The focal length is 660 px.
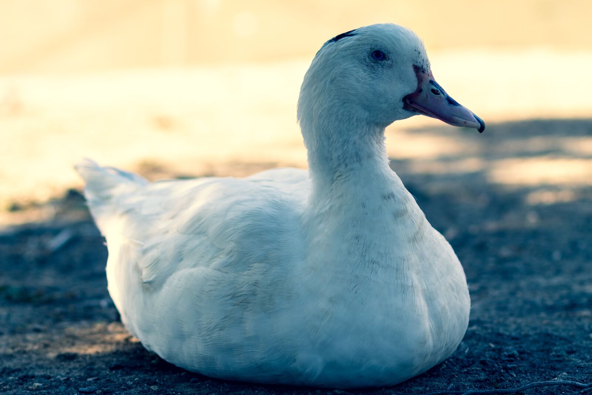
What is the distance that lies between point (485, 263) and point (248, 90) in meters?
7.94

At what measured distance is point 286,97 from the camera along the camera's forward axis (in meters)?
11.8

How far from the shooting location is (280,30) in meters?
15.2

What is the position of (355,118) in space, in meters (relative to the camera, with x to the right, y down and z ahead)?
(0.25, -0.33, 2.79)

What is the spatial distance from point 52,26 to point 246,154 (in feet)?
21.3

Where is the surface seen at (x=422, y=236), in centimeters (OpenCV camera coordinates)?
(56, 18, 296)

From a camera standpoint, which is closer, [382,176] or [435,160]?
[382,176]

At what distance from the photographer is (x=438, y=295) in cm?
292

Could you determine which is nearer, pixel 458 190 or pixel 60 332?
pixel 60 332

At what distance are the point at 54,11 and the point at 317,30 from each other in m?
5.69

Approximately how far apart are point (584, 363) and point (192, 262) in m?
1.97

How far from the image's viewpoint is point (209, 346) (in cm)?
291

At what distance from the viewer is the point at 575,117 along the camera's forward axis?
10.0 m

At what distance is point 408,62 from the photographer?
2787 mm

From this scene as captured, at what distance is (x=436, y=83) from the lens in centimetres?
282

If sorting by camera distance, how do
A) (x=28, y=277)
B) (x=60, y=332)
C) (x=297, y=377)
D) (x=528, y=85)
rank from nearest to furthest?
(x=297, y=377) → (x=60, y=332) → (x=28, y=277) → (x=528, y=85)

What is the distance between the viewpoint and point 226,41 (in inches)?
584

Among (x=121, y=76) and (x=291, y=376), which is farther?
(x=121, y=76)

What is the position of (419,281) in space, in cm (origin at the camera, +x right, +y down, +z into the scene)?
(53, 36, 285)

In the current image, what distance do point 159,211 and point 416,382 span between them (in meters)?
1.67

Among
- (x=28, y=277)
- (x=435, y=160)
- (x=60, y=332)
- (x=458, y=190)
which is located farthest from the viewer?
(x=435, y=160)

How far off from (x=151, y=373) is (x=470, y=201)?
4.31 meters

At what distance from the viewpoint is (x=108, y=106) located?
1062cm
